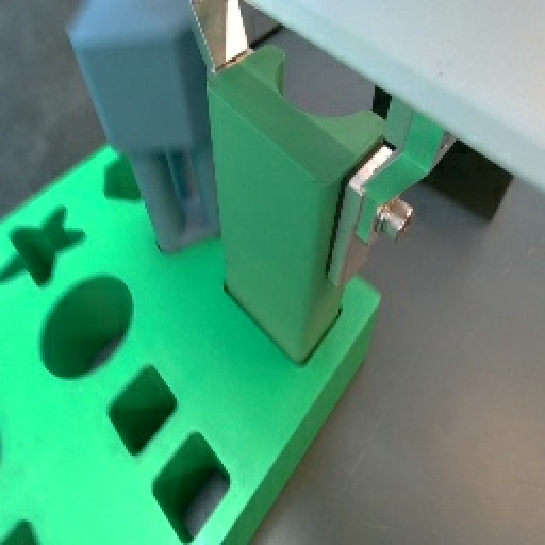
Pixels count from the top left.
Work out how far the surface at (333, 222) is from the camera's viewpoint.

I'd say 118 millimetres.

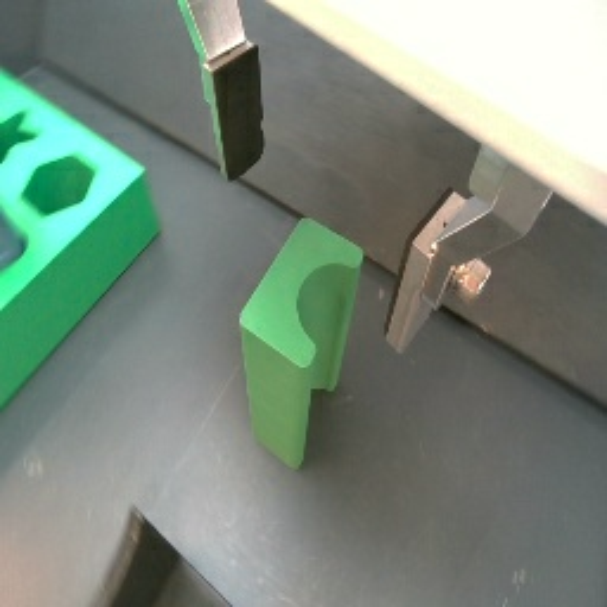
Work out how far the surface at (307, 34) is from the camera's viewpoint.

I'd say 305 millimetres.

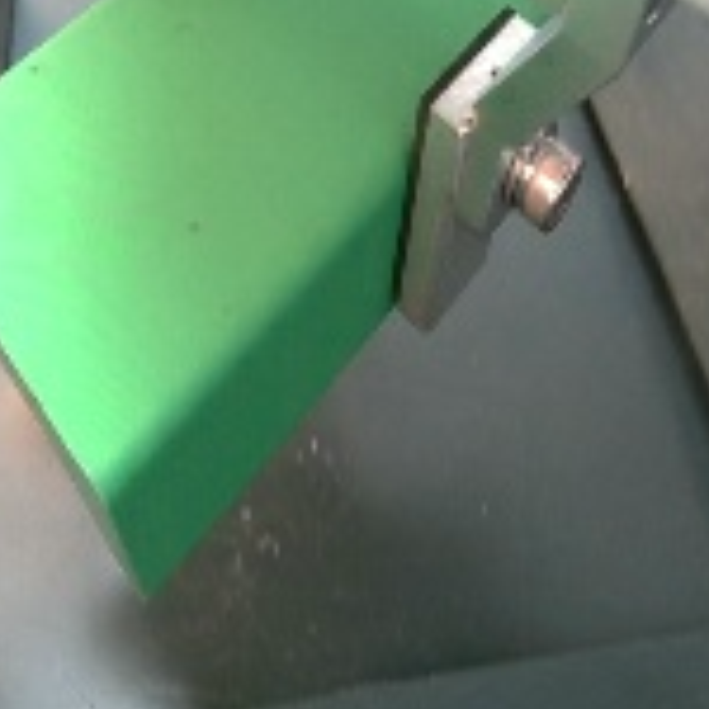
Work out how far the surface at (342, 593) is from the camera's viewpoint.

I'd say 192 millimetres.

